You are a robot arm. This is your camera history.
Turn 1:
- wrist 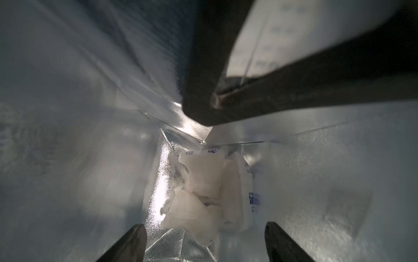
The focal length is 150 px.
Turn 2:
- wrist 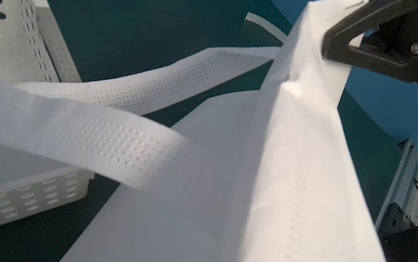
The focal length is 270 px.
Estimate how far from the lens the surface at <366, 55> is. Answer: about 16 cm
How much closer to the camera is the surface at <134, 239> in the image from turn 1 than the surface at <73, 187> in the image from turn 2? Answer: 15 cm
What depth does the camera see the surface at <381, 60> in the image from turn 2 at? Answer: about 17 cm
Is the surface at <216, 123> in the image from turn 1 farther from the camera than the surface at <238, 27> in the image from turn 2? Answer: nope
